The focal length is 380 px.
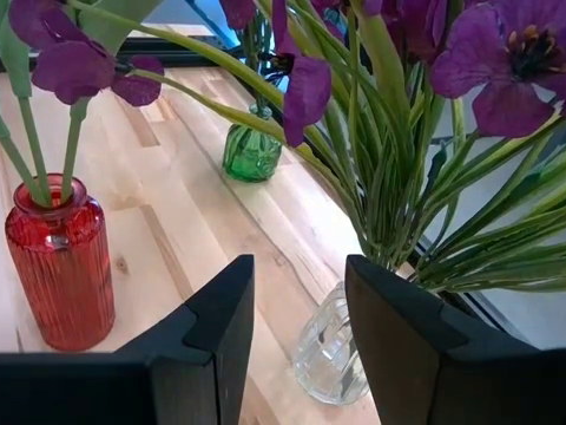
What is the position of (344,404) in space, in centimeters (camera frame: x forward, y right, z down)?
(29.3, 4.7, 14.6)

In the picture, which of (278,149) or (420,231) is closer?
(420,231)

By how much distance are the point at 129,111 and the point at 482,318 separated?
1.594ft

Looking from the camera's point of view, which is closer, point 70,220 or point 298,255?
point 70,220

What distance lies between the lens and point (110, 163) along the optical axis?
0.425 meters

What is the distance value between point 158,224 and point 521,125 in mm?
344

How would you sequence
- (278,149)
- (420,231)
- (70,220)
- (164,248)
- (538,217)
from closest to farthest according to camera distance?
(538,217) < (420,231) < (70,220) < (164,248) < (278,149)

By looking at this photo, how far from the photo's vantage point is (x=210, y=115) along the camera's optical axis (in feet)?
1.799

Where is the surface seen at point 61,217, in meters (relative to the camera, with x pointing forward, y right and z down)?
(0.206, -0.122, 0.003)

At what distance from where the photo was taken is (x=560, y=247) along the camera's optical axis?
138 millimetres

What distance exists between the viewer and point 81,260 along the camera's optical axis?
0.740 ft

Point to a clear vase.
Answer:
(328,347)

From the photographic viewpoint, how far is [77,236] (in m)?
0.216

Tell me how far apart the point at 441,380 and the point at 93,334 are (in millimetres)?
271

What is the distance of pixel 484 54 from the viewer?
0.077 meters

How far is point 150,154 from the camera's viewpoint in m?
0.454

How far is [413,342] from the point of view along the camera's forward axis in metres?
0.070

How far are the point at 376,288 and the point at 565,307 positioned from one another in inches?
82.93
